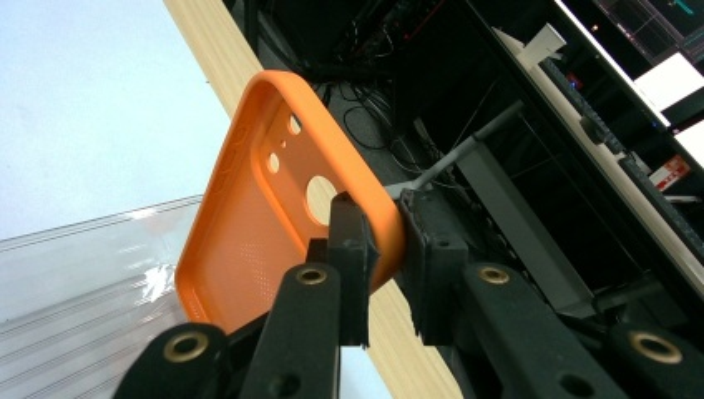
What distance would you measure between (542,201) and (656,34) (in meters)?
0.730

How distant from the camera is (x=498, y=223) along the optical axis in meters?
1.441

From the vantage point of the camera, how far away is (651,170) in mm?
1203

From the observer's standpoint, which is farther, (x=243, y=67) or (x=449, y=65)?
(x=449, y=65)

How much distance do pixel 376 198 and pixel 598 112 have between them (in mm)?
1589

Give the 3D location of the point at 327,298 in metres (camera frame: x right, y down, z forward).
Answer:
(-0.004, 0.018, 0.064)

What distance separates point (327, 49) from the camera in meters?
1.569

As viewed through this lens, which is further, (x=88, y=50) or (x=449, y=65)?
(x=449, y=65)

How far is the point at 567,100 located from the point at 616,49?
273mm

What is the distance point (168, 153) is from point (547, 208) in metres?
1.641

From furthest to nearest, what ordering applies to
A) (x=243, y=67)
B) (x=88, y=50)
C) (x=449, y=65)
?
(x=449, y=65) > (x=243, y=67) > (x=88, y=50)

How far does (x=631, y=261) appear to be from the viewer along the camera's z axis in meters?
1.414

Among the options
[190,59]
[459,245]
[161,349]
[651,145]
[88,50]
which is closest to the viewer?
[161,349]

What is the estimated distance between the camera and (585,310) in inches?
51.10

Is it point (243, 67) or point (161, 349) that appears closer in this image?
point (161, 349)

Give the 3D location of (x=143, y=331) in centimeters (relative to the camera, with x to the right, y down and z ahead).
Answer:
(-11.1, 7.1, 19.1)

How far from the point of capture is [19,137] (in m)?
0.206

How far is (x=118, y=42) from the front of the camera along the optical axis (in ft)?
0.937

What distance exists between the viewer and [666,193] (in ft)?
3.717

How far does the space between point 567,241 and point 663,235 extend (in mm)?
838

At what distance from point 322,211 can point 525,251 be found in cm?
127.6

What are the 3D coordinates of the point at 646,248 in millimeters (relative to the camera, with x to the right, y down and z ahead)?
(581, 98, 703)

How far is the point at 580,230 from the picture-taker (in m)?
1.502

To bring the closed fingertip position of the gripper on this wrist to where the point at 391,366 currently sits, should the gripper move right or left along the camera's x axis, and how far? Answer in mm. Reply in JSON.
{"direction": "right", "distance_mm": 24}

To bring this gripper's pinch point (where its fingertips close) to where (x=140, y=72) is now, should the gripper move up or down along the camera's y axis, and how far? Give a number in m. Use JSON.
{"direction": "up", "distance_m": 0.106}

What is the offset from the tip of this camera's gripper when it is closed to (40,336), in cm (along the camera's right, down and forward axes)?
(-15.2, 5.7, 5.3)

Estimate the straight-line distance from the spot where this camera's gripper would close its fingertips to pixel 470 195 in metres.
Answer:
1.815
